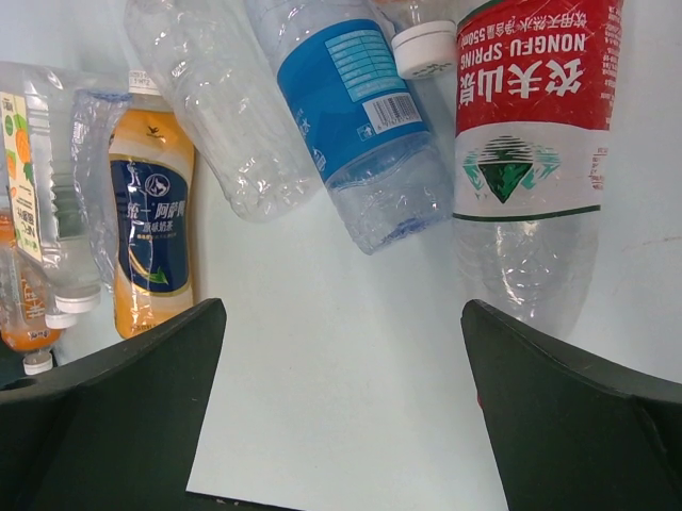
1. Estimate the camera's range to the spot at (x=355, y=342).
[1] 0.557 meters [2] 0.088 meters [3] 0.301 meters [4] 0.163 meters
[3]
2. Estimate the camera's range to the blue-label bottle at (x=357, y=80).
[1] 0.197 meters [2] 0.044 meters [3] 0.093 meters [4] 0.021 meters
[1]
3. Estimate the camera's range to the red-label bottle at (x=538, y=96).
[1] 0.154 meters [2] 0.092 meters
[1]
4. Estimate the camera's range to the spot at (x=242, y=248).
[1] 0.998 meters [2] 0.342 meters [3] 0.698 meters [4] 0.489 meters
[2]
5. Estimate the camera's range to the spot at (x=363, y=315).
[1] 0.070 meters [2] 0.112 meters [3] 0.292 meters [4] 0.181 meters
[3]
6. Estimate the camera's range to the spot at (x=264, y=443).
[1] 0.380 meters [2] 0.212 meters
[1]
